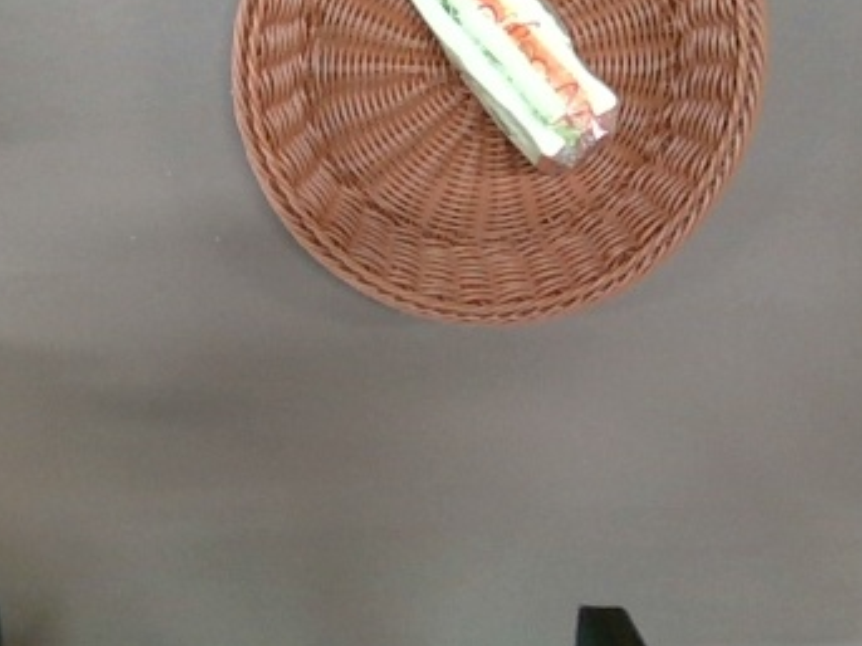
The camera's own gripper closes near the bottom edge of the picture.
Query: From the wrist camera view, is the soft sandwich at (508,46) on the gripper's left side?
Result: No.
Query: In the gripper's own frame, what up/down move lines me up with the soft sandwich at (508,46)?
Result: The gripper should go 12.8 centimeters up.
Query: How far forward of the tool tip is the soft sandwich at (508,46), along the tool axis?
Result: I'd say 35.4 centimeters.
